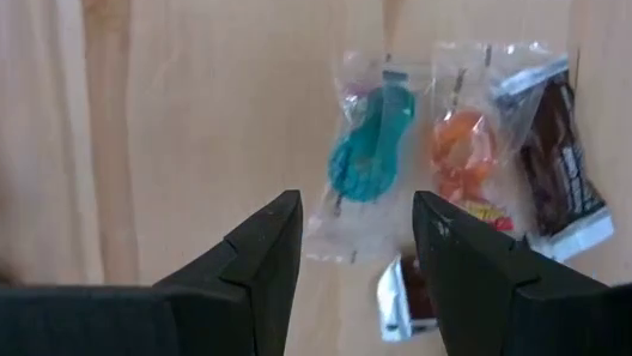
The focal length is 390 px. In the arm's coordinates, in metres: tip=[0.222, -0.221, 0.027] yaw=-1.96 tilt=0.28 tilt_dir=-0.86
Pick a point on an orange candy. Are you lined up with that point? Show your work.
Orange candy: at (466, 160)
Going straight down, the gripper lands at: (342, 185)
Error right in the picture ≈ 0.047 m
Error up in the picture ≈ 0.009 m
Picture right, in the arm's axes = (cos(yaw), sin(yaw)) = (cos(-1.96), sin(-1.96)) = (-0.379, -0.925)
Picture up, in the arm's axes = (-sin(yaw), cos(yaw)) = (0.925, -0.379)
Move = error right × picture right + error up × picture up = 0.047 × (-0.379, -0.925) + 0.009 × (0.925, -0.379) = (-0.009, -0.047) m
Goal = tip + move = (0.222, -0.221) + (-0.009, -0.047) = (0.213, -0.268) m
Distance to move = √((-0.009)² + (-0.047)²) = 0.048 m
Lined up (within 0.02 m)? 0.048 ≥ 0.02, so no
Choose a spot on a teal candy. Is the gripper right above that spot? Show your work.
Teal candy: at (369, 146)
Going straight down, the gripper lands at: (342, 185)
Error right in the picture ≈ 0.010 m
Error up in the picture ≈ 0.014 m
Picture right, in the arm's axes = (cos(yaw), sin(yaw)) = (cos(-1.96), sin(-1.96)) = (-0.379, -0.925)
Picture up, in the arm's axes = (-sin(yaw), cos(yaw)) = (0.925, -0.379)
Move = error right × picture right + error up × picture up = 0.010 × (-0.379, -0.925) + 0.014 × (0.925, -0.379) = (0.009, -0.015) m
Goal = tip + move = (0.222, -0.221) + (0.009, -0.015) = (0.231, -0.236) m
Distance to move = √(0.009² + (-0.015)²) = 0.017 m
Lined up (within 0.02 m)? 0.017 < 0.02, so yes
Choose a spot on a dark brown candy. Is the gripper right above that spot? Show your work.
Dark brown candy: at (558, 164)
Going straight down, the gripper lands at: (342, 185)
Error right in the picture ≈ 0.084 m
Error up in the picture ≈ 0.006 m
Picture right, in the arm's axes = (cos(yaw), sin(yaw)) = (cos(-1.96), sin(-1.96)) = (-0.379, -0.925)
Picture up, in the arm's axes = (-sin(yaw), cos(yaw)) = (0.925, -0.379)
Move = error right × picture right + error up × picture up = 0.084 × (-0.379, -0.925) + 0.006 × (0.925, -0.379) = (-0.026, -0.080) m
Goal = tip + move = (0.222, -0.221) + (-0.026, -0.080) = (0.196, -0.301) m
Distance to move = √((-0.026)² + (-0.080)²) = 0.084 m
Lined up (within 0.02 m)? 0.084 ≥ 0.02, so no
